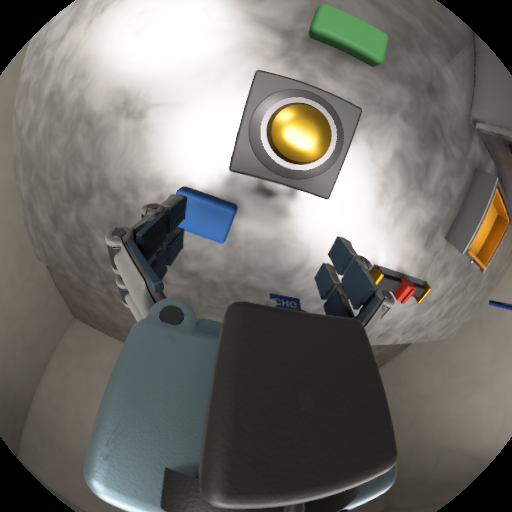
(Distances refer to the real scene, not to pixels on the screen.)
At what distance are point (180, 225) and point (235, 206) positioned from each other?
0.07 metres

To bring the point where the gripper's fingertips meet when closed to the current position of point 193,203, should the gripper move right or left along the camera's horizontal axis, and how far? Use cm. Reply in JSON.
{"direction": "left", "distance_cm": 7.1}

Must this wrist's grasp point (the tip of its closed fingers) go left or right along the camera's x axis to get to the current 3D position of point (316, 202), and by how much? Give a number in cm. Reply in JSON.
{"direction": "right", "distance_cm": 7.1}

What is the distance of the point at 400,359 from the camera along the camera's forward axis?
2339 millimetres

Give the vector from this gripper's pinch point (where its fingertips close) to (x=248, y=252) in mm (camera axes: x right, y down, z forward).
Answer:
(-12, 7, 109)

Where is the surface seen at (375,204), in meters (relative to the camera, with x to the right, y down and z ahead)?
(0.157, -0.068, 0.207)

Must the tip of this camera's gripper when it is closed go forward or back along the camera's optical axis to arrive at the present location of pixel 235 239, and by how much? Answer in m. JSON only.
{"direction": "forward", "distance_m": 0.098}

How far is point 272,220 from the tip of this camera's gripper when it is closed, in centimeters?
8.8

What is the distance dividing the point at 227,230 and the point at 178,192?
0.236 feet

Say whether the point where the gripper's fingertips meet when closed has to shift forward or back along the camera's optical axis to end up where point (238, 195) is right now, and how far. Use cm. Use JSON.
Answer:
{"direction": "forward", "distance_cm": 6.3}

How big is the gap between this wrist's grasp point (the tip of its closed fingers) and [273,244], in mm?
102

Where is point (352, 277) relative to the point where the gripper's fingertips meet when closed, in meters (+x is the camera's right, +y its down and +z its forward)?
(0.062, 0.026, -0.037)

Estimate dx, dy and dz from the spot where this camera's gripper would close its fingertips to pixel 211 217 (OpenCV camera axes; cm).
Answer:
(-5.2, -3.1, 5.7)

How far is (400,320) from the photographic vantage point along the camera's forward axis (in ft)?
1.18

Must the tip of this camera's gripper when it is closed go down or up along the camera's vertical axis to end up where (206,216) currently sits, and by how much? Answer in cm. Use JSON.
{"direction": "up", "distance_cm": 3.3}

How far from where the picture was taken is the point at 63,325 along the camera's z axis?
191.1cm

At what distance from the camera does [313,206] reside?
0.710 feet

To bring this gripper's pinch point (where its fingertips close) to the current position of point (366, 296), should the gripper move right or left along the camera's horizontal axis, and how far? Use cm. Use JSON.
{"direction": "right", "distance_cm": 6.3}

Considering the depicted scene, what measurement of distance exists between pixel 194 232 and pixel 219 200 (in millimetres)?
49

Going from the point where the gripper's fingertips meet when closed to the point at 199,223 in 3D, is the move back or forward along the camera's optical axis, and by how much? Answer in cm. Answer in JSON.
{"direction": "forward", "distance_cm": 6.1}
